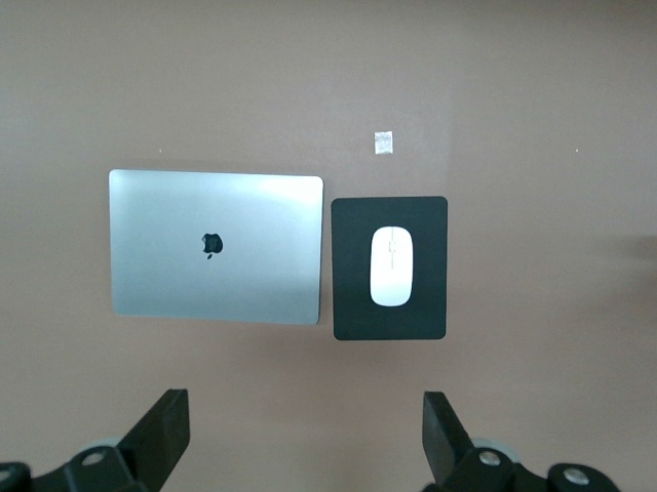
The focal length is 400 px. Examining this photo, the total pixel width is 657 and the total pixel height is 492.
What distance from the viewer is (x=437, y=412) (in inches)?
5.10

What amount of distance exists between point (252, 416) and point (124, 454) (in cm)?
53.1

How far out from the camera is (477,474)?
9.8 centimetres

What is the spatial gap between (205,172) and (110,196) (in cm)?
13.9

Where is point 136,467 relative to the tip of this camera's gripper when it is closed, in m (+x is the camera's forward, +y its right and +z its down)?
(-0.051, -0.046, 0.001)

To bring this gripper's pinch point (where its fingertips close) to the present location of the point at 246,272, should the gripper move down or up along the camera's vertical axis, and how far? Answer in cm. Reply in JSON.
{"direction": "up", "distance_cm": 3.1}

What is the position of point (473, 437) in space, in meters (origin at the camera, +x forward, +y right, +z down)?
(0.599, 0.215, 0.284)

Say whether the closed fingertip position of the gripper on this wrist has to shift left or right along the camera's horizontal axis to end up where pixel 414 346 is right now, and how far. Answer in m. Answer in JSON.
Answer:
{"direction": "right", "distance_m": 0.132}

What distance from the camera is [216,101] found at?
0.55 m

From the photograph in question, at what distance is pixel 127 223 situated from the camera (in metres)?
0.56

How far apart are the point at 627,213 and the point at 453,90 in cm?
30.1

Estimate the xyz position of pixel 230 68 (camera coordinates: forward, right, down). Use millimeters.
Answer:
(546, -140, -252)

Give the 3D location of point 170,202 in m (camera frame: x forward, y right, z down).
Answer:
(0.556, -0.225, -0.067)

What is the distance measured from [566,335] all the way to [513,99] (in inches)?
13.62

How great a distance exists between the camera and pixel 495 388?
589 mm

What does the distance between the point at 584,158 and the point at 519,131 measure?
0.322 feet

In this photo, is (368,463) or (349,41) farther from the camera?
(368,463)

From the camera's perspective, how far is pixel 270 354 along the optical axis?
0.59 metres

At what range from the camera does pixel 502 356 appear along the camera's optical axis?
0.58 meters

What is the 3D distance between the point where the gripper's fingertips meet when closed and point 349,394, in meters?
0.46

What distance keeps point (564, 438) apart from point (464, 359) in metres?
0.20

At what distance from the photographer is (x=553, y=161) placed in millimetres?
549

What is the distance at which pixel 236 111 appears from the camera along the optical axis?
552 mm

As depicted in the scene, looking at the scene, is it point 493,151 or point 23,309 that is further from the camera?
point 23,309

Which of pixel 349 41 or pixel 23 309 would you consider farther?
pixel 23 309
